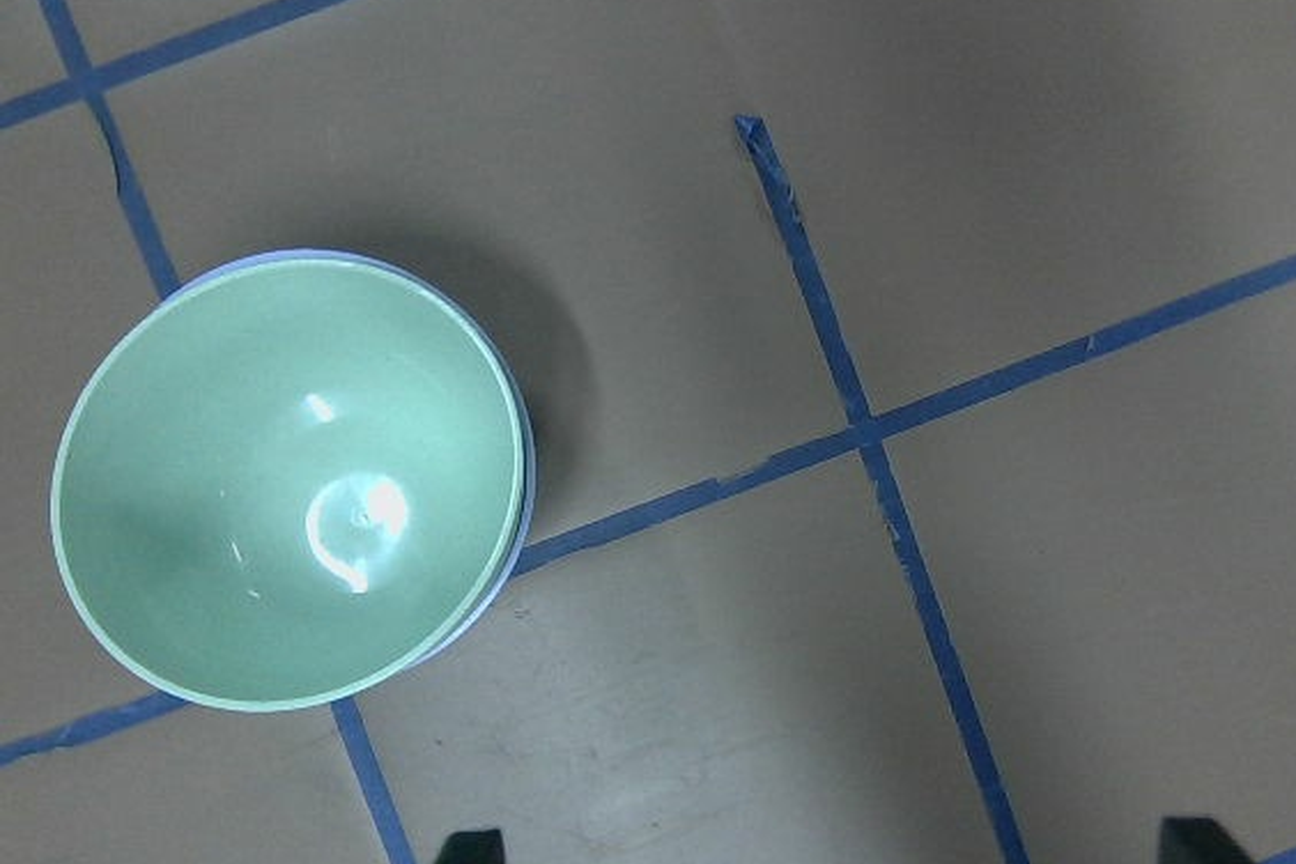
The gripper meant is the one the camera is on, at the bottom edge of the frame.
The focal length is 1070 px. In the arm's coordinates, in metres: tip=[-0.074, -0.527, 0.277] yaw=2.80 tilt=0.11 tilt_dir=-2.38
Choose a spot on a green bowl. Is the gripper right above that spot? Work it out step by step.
Green bowl: pixel (292, 479)
Where the gripper would land: (743, 597)
Offset right in the picture: about -0.176 m
Offset up in the picture: about 0.053 m
Picture right, in the arm's axes = (cos(yaw), sin(yaw)) = (cos(2.80), sin(2.80)) = (-0.942, 0.335)
Picture up, in the arm's axes = (-sin(yaw), cos(yaw)) = (-0.335, -0.942)
Move = offset right * picture right + offset up * picture up = -0.176 * (-0.942, 0.335) + 0.053 * (-0.335, -0.942) = (0.148, -0.109) m
New position = tip + move = (-0.074, -0.527) + (0.148, -0.109) = (0.074, -0.636) m
Distance to move = sqrt(0.148^2 + (-0.109)^2) = 0.184 m
Lined up (within 0.02 m)? 0.184 >= 0.02, so no
